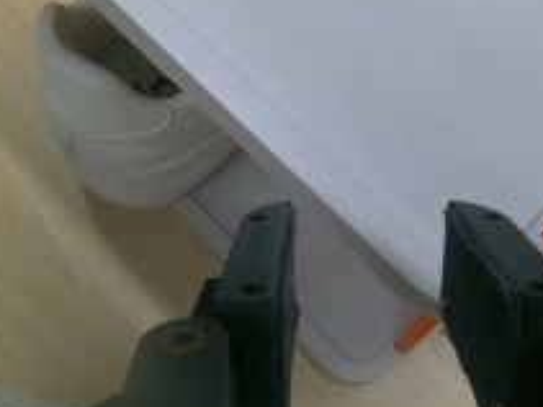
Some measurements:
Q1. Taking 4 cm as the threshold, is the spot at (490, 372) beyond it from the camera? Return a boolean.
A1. True

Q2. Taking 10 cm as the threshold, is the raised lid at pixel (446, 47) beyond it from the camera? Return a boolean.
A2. True

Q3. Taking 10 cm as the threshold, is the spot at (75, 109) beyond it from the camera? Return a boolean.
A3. True

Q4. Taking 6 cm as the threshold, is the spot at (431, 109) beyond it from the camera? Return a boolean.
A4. True

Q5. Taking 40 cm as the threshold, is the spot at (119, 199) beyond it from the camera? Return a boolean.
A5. False

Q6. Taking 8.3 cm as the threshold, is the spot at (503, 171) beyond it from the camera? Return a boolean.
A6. True

